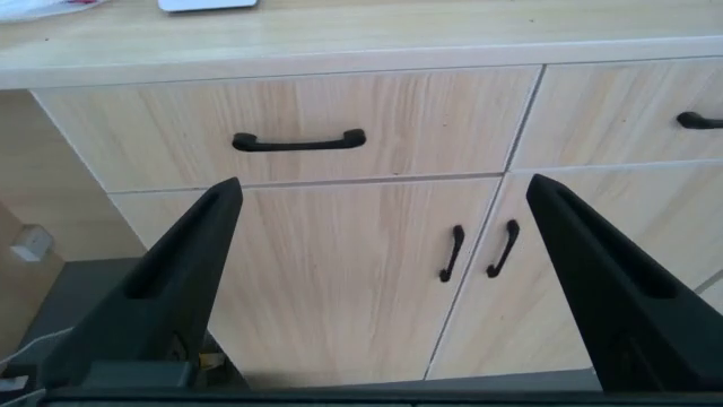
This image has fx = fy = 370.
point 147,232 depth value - 49.1 cm.
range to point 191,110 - 34.3 cm.
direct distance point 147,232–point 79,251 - 94.0 cm.
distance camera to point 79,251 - 119.1 cm.
